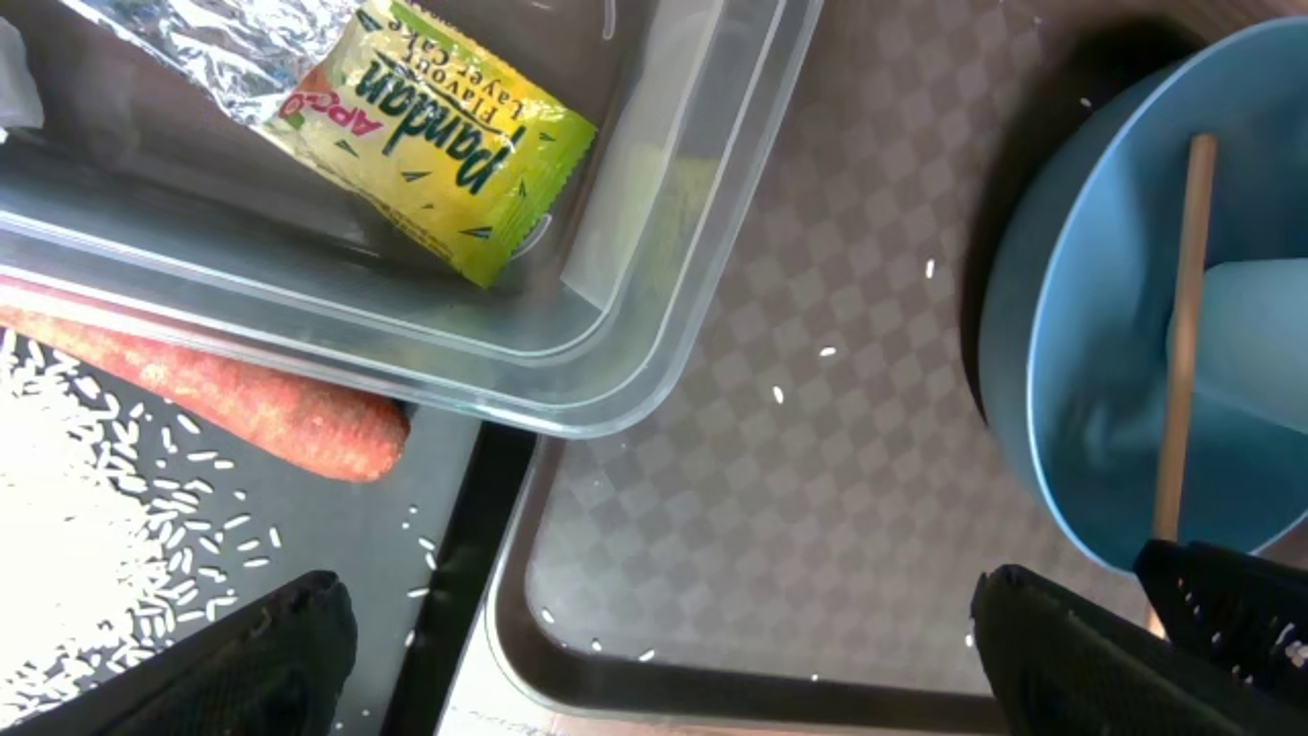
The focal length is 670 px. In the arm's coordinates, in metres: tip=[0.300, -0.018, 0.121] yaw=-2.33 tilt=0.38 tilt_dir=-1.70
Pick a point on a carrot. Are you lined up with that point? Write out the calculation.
Carrot: at (323, 426)
Where the gripper would land: (533, 383)
Gap right in the image ≈ -0.059 m
Gap up in the image ≈ -0.001 m
Image right, in the arm's axes = (cos(yaw), sin(yaw)) = (cos(-2.33), sin(-2.33)) = (-0.688, -0.725)
Image up, in the arm's axes = (-sin(yaw), cos(yaw)) = (0.725, -0.688)
Move = gap right · image right + gap up · image up = -0.059 · (-0.688, -0.725) + (-0.001) · (0.725, -0.688) = (0.040, 0.043) m
New position = tip + move = (0.300, -0.018) + (0.040, 0.043) = (0.340, 0.025) m
Length of the move = √(0.040² + 0.043²) = 0.059 m
Lined up (within 0.02 m)? 0.059 ≥ 0.02, so no
